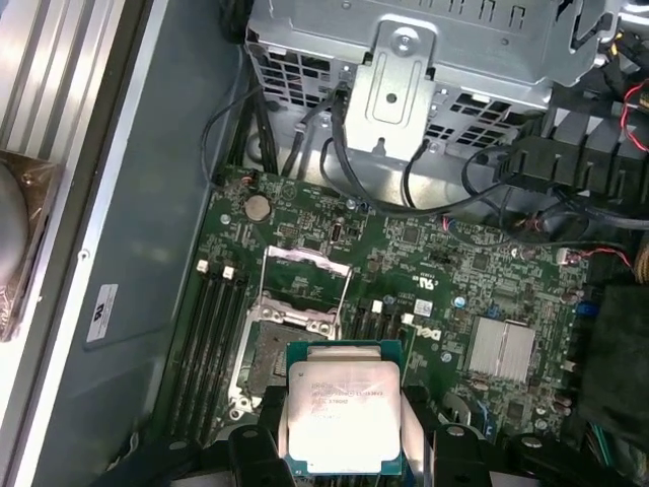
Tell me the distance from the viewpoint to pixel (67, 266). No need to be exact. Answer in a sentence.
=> The estimated depth of pixel (67, 266) from the camera is 0.17 m.
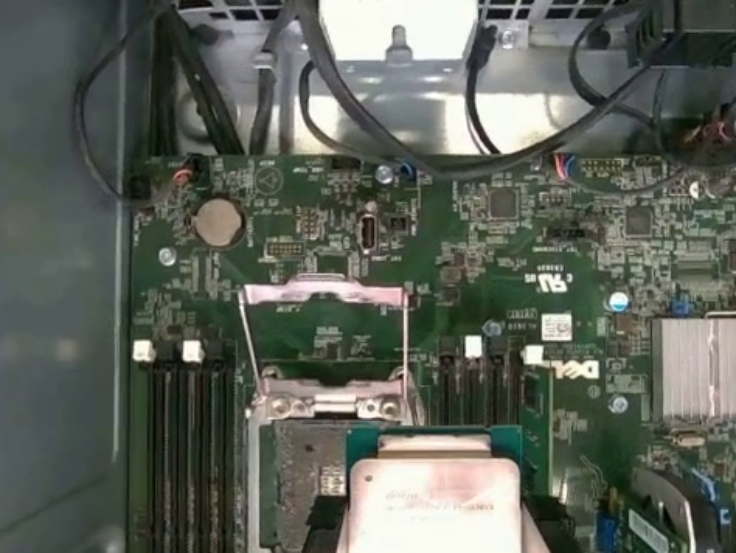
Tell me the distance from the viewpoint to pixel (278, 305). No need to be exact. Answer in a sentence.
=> The estimated depth of pixel (278, 305) from the camera is 0.27 m.
